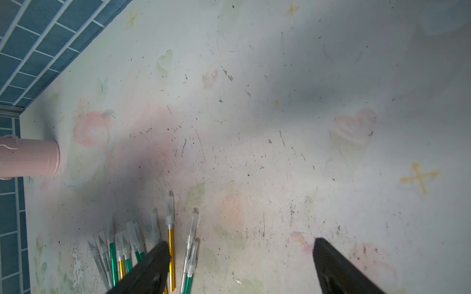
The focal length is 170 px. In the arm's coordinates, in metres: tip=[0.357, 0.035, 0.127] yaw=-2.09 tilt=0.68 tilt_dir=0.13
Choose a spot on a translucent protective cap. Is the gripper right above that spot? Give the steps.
Translucent protective cap: pixel (193, 223)
Where the gripper would land: (280, 202)
Offset right in the image ≈ -0.130 m
Offset up in the image ≈ -0.041 m
Image right, in the arm's axes = (cos(yaw), sin(yaw)) = (cos(-2.09), sin(-2.09)) = (-0.496, -0.868)
Image up, in the arm's axes = (-sin(yaw), cos(yaw)) = (0.868, -0.496)
Move = offset right × image right + offset up × image up = -0.130 × (-0.496, -0.868) + (-0.041) × (0.868, -0.496) = (0.029, 0.133) m
New position = tip + move = (0.357, 0.035) + (0.029, 0.133) = (0.386, 0.168) m
Distance to move = √(0.029² + 0.133²) = 0.136 m
Lined up (within 0.02 m)? 0.136 ≥ 0.02, so no
